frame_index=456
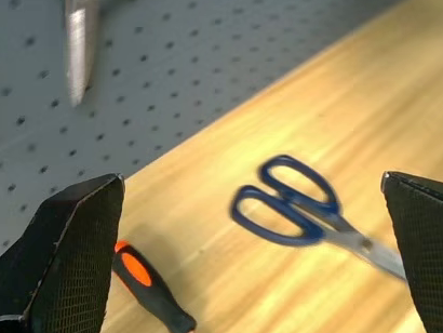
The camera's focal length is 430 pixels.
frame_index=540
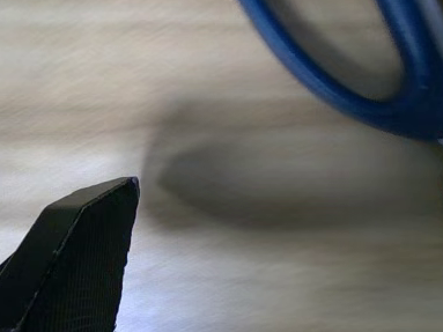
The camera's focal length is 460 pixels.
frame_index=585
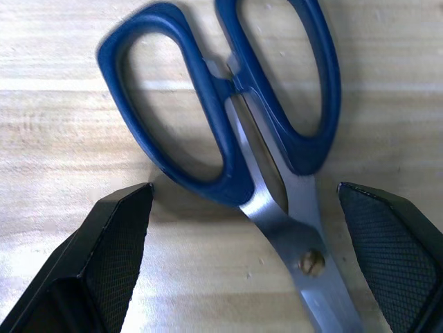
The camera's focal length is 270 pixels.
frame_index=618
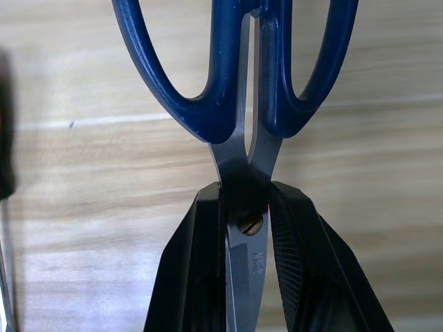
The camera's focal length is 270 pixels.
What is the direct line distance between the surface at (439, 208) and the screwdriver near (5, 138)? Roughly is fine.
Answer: ~28 cm.
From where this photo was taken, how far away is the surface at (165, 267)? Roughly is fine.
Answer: ~6 cm.
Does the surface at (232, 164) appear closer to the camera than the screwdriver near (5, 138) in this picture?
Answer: Yes.
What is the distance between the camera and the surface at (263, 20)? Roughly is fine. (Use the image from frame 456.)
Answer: ~39 cm.
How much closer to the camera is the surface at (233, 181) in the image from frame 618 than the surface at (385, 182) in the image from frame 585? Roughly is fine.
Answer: 2 cm.
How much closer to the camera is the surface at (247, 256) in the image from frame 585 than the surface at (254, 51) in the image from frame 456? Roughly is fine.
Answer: 30 cm.
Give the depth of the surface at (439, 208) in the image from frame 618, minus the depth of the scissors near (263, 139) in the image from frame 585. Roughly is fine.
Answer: 7 cm.
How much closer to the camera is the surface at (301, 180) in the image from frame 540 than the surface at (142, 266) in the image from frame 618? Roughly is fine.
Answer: 6 cm.
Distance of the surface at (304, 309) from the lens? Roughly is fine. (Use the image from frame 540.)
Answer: ~11 cm.
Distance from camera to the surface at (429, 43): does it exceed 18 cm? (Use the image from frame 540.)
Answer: No.
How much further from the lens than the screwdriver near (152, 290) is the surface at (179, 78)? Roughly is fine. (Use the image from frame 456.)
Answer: ~6 cm.
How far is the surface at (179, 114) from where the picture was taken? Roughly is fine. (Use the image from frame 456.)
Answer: ~38 cm.
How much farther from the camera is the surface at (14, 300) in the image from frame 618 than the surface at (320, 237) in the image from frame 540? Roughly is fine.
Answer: 6 cm.
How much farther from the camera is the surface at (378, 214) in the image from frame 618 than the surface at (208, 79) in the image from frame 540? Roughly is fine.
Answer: 6 cm.
